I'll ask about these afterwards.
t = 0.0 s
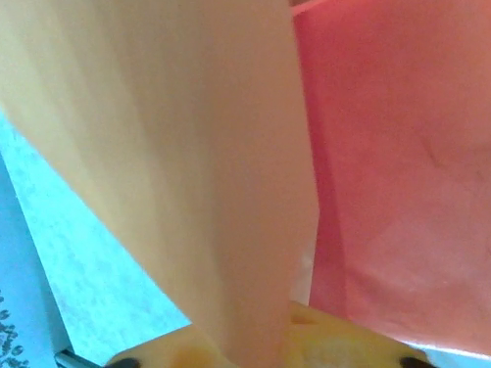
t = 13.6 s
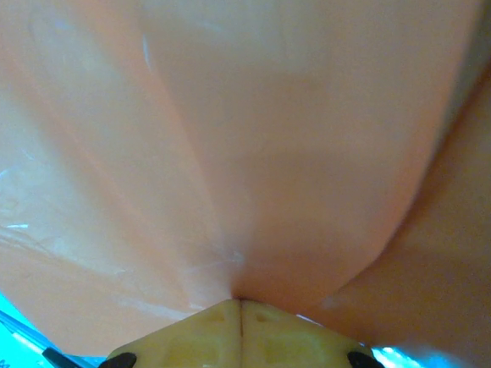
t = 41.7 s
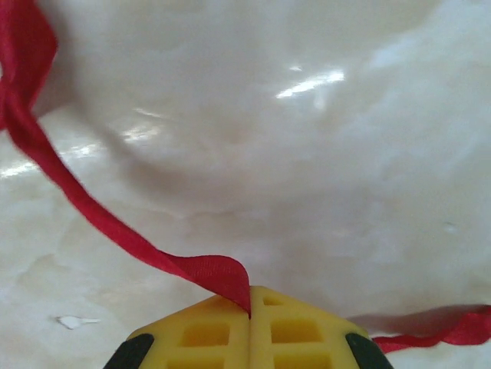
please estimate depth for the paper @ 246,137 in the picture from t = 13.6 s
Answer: Close to 2.9 in.
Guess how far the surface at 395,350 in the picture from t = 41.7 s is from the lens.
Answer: Maybe 5.1 in.
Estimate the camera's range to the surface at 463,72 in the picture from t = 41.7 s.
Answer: The surface at 463,72 in the picture from t = 41.7 s sits about 3.9 in away.
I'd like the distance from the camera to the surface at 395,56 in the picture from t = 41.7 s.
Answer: The depth is 3.8 in.
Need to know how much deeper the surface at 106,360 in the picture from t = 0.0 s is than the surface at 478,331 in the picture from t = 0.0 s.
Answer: Around 12.5 in deeper.
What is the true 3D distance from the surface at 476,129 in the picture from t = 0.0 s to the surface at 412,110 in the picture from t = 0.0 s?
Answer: 0.9 in or so.
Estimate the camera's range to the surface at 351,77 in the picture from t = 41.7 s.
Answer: That's 3.8 in.
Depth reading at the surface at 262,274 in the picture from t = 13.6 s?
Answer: Maybe 3.6 in.
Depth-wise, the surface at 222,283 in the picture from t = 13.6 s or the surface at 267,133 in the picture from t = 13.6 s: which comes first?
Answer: Going with the surface at 267,133 in the picture from t = 13.6 s.
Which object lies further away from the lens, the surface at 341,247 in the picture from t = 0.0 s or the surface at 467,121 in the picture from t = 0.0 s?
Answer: I'd go with the surface at 341,247 in the picture from t = 0.0 s.
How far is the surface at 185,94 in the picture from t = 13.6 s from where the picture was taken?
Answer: Roughly 3.0 in.
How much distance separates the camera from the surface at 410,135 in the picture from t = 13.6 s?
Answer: It's 2.5 in away.
